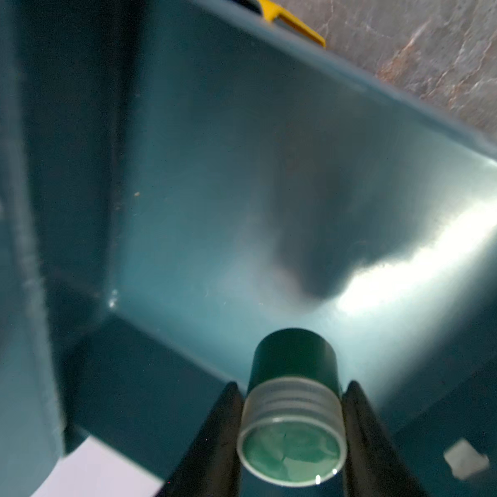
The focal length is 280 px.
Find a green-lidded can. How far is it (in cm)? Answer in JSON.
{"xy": [293, 439], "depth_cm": 7.0}
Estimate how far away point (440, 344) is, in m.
0.127
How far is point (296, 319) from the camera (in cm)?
14.3
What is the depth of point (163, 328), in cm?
17.6
